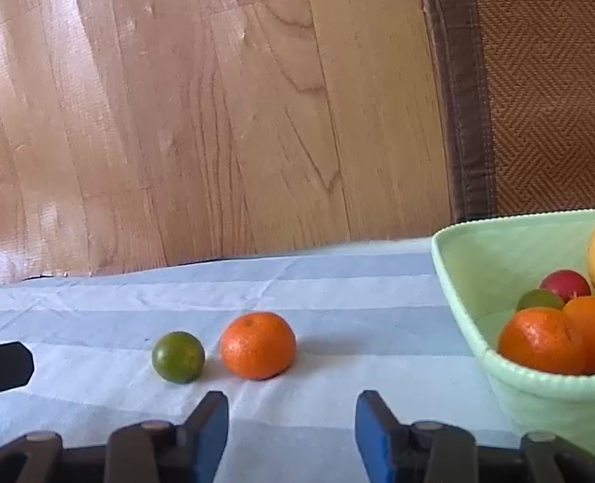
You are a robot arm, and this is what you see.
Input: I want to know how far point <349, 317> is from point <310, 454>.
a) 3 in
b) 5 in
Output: b)
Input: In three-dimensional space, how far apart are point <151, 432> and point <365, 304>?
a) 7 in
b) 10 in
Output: b)
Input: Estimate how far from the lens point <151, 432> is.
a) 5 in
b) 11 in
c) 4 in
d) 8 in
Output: c)
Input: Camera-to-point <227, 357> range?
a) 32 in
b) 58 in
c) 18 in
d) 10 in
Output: d)
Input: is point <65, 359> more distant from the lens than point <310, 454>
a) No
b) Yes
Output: b)
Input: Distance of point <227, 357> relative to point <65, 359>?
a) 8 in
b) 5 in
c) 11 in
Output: b)
